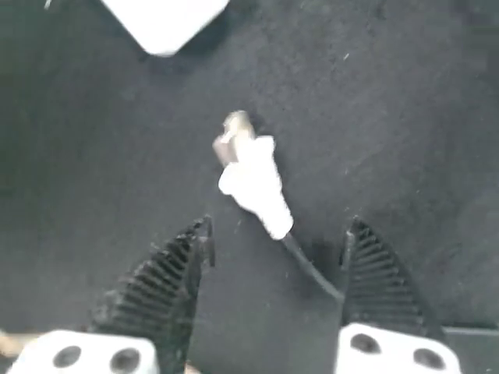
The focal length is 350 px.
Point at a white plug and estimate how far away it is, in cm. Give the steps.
Pixel: (250, 178)
Opposite edges: (234, 112), (259, 220)
Size in pixels = sqrt((259 - 234)^2 + (220 - 112)^2) = 111 px
Physical size ≈ 4.4 cm
Distance from the camera = focal length * physical size / size in pixels = 350 * 4.4 / 111 = 13.9 cm
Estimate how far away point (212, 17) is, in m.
0.12
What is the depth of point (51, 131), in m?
0.13
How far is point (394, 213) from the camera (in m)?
0.14
